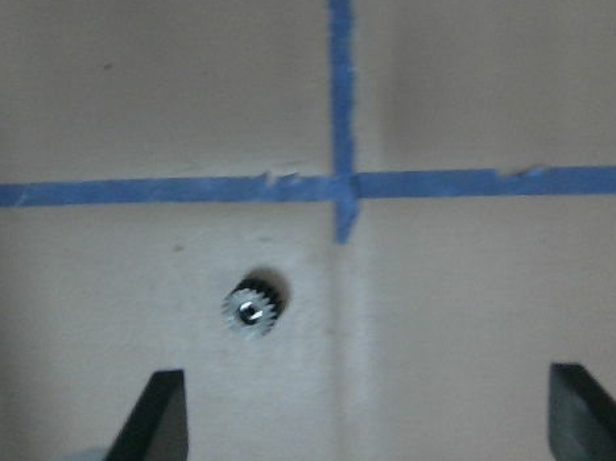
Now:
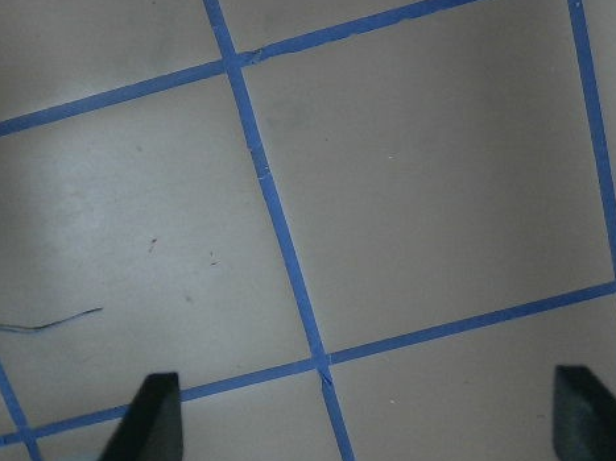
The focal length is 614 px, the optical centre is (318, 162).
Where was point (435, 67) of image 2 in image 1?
out of view
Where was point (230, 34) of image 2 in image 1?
out of view
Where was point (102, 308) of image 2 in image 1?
out of view
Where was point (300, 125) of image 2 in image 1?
out of view
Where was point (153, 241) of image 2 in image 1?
hidden
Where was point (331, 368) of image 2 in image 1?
out of view
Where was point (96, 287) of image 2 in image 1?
out of view
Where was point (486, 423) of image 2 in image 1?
out of view
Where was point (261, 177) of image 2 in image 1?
out of view
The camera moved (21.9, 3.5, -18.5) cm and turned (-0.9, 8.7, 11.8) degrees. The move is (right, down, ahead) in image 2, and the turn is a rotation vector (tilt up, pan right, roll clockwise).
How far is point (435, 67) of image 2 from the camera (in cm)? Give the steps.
In image 1: out of view, so can't triangulate
Estimated depth: about 43.1 cm
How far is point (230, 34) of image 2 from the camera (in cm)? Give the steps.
In image 1: out of view, so can't triangulate
Estimated depth: about 42.5 cm
